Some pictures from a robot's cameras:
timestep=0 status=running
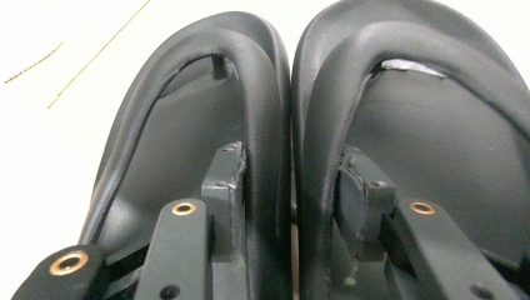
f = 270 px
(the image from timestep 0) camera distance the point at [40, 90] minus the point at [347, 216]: 17 centimeters
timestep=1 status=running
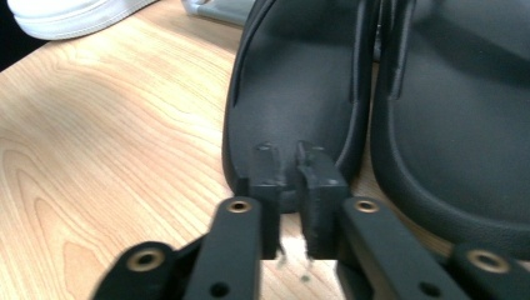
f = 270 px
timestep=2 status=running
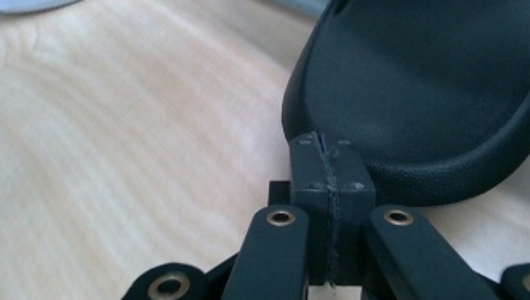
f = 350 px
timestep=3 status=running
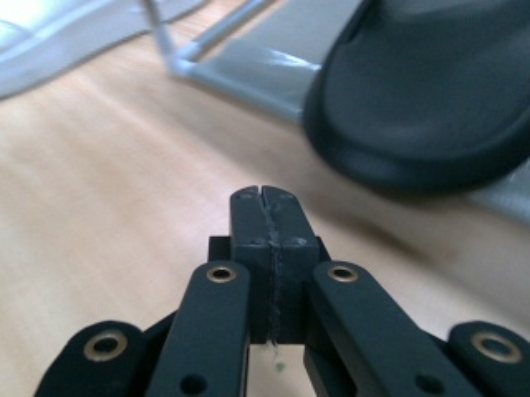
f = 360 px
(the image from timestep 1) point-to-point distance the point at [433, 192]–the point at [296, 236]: 8 centimeters
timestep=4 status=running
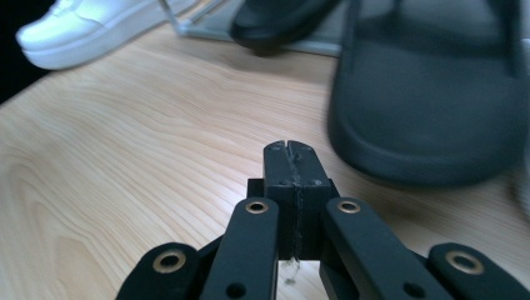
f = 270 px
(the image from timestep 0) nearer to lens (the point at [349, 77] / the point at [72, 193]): the point at [349, 77]
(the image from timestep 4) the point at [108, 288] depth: 16 centimeters
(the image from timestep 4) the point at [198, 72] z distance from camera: 29 centimeters
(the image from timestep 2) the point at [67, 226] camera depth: 17 centimeters
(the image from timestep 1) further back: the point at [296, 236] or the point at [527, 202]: the point at [296, 236]
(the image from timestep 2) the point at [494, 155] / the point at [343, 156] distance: 4 centimeters
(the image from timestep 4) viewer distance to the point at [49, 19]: 39 centimeters
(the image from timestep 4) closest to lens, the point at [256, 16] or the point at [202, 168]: the point at [202, 168]
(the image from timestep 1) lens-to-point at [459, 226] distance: 10 centimeters
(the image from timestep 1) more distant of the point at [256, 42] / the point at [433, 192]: the point at [256, 42]
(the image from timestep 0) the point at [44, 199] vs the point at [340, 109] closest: the point at [340, 109]
